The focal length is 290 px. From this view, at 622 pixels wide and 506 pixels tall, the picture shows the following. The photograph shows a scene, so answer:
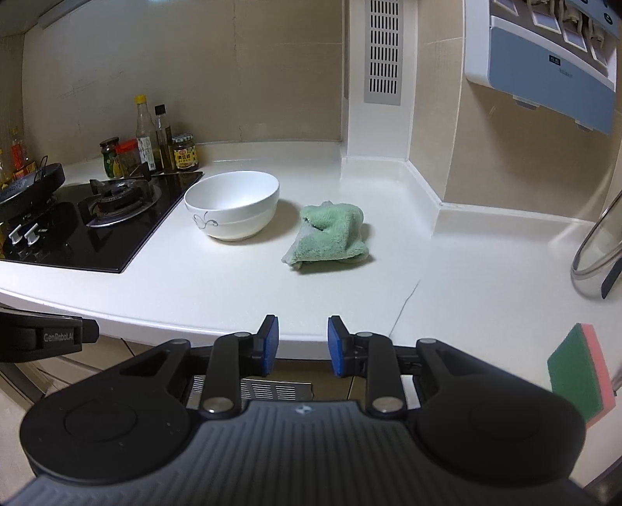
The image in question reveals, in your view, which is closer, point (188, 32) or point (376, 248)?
point (376, 248)

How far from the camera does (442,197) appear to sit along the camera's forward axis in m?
0.439

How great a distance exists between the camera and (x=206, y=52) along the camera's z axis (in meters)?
0.612

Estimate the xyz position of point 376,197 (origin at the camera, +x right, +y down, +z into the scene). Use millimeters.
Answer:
(154, -110, 584)

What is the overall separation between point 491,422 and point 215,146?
840mm

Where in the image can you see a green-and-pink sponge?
(581, 374)

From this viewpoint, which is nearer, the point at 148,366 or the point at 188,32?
the point at 148,366

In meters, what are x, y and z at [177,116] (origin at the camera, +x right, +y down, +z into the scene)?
(-0.361, -0.385, 0.721)

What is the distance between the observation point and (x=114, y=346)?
38.5 cm

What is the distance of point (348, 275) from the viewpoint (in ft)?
1.259

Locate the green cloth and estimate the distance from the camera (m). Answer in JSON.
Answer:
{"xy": [331, 238], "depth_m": 0.368}

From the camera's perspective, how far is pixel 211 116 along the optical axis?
72.2 cm

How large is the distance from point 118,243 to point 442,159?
0.579m

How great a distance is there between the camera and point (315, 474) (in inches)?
1.48

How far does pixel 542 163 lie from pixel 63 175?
1.178 metres

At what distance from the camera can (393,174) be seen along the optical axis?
0.636 m

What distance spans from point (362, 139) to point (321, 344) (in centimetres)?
47.6

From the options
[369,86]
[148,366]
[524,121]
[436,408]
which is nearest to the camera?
[436,408]

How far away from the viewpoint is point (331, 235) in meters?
0.372
